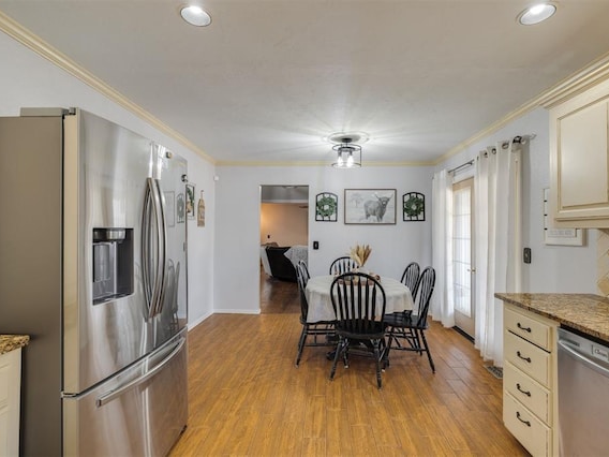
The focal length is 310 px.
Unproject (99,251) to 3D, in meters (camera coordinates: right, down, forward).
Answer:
(-0.92, 0.10, 1.46)

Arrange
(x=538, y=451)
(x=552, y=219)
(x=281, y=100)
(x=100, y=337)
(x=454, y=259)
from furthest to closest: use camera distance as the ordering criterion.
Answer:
1. (x=454, y=259)
2. (x=281, y=100)
3. (x=552, y=219)
4. (x=538, y=451)
5. (x=100, y=337)

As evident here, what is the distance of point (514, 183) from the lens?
2.81m

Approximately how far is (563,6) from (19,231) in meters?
2.67

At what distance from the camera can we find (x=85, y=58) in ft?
6.88

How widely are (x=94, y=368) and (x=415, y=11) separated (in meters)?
2.22

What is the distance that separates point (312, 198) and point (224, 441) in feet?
11.8

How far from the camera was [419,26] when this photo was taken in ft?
5.46

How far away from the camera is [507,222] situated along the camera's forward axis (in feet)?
9.40

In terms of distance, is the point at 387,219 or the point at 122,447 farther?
the point at 387,219

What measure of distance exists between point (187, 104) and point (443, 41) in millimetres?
2107

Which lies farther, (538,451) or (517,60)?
(517,60)

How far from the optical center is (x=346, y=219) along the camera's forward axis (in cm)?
500

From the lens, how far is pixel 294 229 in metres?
11.4

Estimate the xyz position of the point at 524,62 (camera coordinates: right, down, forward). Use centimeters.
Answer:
(145, -109, 201)

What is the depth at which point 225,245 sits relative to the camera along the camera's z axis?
5.12m

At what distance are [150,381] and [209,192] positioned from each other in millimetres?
3572

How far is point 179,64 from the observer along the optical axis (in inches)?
84.2

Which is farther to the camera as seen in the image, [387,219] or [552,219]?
[387,219]

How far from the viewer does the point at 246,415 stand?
2.29 m

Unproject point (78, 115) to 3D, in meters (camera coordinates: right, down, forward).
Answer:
(-0.92, -0.46, 1.32)

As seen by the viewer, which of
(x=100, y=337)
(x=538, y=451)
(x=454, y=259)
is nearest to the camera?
(x=100, y=337)

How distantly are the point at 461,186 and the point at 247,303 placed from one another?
11.9 feet
